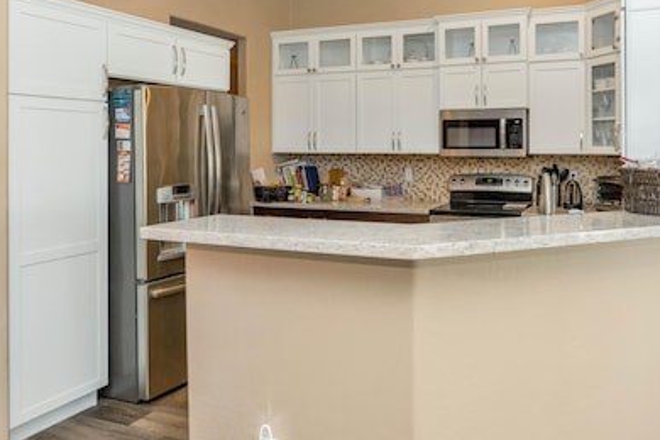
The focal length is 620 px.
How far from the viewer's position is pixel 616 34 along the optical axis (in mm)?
3855

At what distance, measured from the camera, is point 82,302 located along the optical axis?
3.49 m

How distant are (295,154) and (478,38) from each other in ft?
6.80

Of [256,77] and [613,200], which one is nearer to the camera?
[613,200]

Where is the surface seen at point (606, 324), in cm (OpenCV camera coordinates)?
(101, 38, 219)

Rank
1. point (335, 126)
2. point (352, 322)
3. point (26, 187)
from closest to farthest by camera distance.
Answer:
point (352, 322), point (26, 187), point (335, 126)

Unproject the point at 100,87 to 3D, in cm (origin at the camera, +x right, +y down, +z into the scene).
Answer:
(-123, -73, 350)

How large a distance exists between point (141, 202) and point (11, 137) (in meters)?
0.72

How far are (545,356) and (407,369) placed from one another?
55 cm

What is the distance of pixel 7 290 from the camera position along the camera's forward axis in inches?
120

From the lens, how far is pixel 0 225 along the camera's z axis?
9.81ft

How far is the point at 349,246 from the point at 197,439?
107 cm

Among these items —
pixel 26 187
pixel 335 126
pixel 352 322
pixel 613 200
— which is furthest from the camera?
pixel 335 126

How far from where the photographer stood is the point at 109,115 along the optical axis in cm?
356

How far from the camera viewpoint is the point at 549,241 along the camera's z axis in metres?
1.82

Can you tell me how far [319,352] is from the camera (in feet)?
6.78

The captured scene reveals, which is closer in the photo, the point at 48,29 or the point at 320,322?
the point at 320,322

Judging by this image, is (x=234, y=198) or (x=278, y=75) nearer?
(x=234, y=198)

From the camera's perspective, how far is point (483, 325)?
6.52ft

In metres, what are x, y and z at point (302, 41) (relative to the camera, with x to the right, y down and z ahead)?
(-0.24, -1.61, 5.50)

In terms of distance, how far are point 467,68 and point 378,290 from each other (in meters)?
3.26

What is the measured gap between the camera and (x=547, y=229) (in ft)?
6.38

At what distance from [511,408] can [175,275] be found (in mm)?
2284
